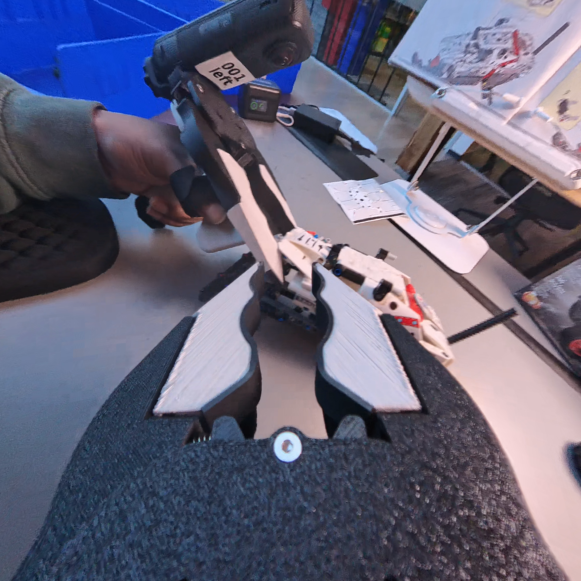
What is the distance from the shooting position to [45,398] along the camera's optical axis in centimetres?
16.3

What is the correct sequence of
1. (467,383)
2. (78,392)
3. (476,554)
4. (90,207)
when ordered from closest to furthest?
1. (476,554)
2. (78,392)
3. (90,207)
4. (467,383)

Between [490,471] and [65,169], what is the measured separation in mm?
294

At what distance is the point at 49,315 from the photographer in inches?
7.57

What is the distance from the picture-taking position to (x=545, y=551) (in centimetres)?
4.2

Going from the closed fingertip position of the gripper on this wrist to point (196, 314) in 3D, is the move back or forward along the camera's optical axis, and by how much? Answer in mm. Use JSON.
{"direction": "back", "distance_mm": 57}

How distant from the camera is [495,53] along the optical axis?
0.302 meters

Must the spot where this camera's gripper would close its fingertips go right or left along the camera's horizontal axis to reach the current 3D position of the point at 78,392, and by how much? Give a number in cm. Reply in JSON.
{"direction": "left", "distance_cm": 14.8}

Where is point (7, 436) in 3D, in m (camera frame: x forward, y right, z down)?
(0.148, -0.172, 0.089)

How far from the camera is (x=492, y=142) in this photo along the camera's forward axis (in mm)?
322

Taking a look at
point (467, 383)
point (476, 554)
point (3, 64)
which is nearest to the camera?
point (476, 554)

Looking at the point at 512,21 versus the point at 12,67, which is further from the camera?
the point at 12,67

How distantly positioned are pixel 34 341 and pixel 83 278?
59 mm

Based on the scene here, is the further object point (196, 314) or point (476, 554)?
point (196, 314)

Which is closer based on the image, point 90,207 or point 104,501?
point 104,501

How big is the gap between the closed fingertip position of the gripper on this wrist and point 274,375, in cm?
11.1

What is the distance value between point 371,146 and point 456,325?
4.293 ft

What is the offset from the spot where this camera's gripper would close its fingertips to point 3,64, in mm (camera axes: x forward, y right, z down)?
(192, -405, -306)

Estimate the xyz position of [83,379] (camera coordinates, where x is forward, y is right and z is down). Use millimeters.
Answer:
(175, -148, 64)

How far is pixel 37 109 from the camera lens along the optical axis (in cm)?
17.6

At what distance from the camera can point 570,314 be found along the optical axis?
1.113 ft

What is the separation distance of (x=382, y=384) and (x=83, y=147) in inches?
10.05

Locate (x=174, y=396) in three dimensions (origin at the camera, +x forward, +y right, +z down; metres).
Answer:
(0.066, -0.031, 0.029)

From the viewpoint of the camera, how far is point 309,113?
1.761 ft

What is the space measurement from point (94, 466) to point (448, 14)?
54.6cm

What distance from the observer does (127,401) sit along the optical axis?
0.211ft
